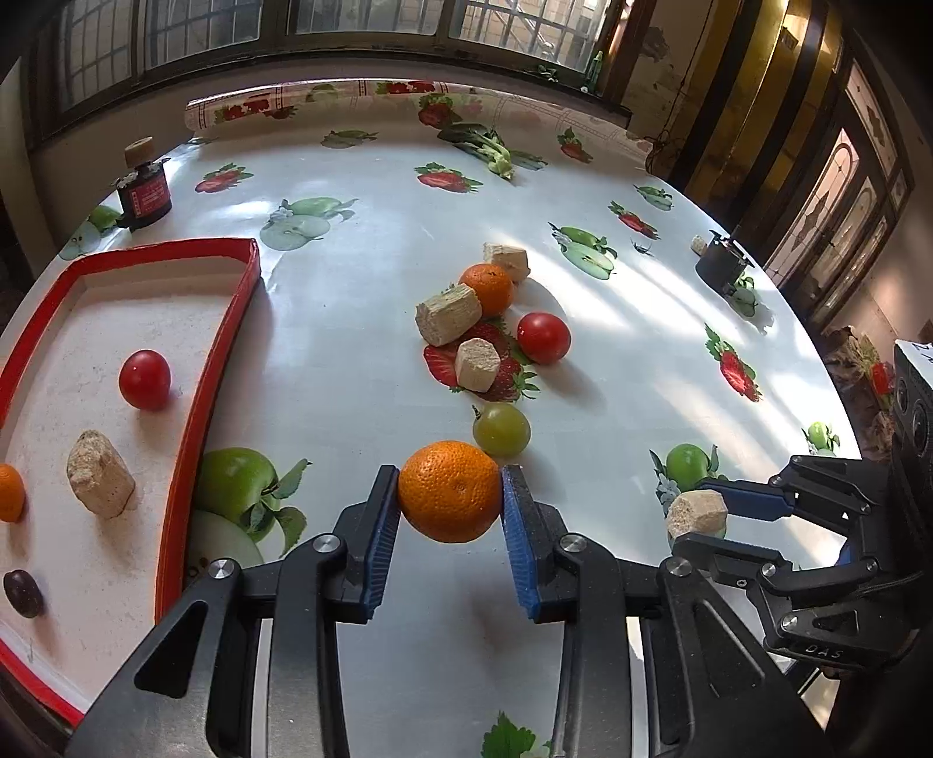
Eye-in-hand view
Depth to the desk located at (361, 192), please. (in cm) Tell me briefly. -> About 31.4 cm from the camera.
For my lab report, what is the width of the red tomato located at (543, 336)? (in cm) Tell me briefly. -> About 3.5 cm across.
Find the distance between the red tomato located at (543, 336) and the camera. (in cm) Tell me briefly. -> Depth: 20.4 cm.
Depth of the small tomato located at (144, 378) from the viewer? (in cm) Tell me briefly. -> 13.4 cm from the camera.
